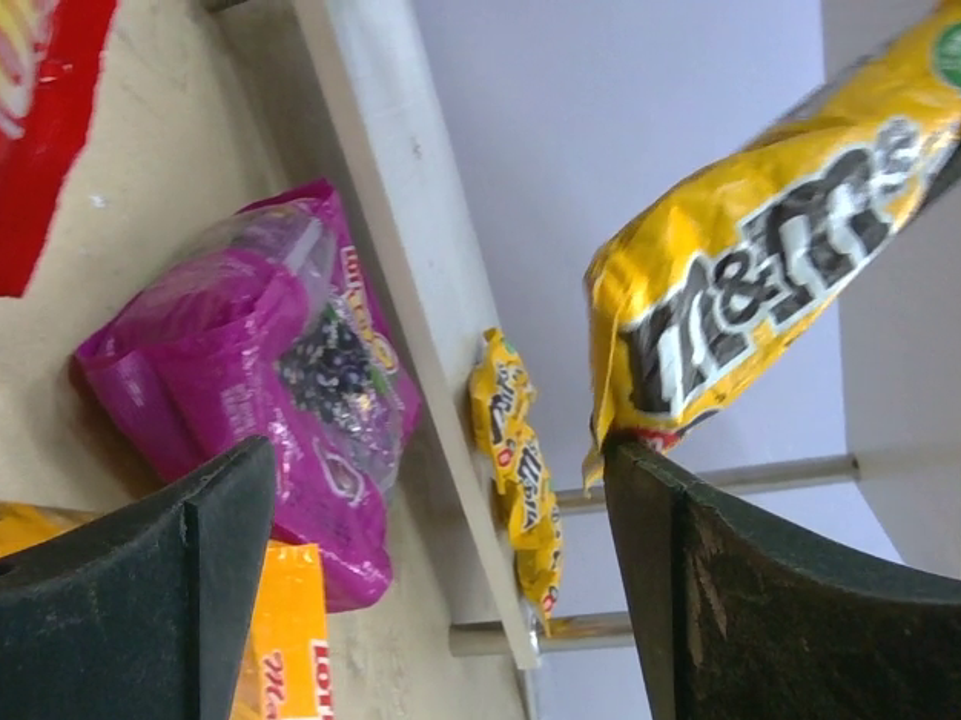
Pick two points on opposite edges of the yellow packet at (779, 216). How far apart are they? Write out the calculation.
Actual size ≈ 3.4 cm
Opposite edges: (728, 158), (841, 288)
Apparent size = √((841 - 728)² + (288 - 158)²) = 172 px
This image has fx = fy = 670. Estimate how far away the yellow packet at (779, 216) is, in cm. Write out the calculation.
Depth = focal length · actual size / apparent size = 670 · 3.4 / 172 = 13.2 cm
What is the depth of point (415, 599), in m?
0.457
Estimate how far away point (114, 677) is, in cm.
7.7
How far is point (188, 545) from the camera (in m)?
0.098
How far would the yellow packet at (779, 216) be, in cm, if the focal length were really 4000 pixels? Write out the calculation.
Depth = focal length · actual size / apparent size = 4000 · 3.4 / 172 = 79.1 cm
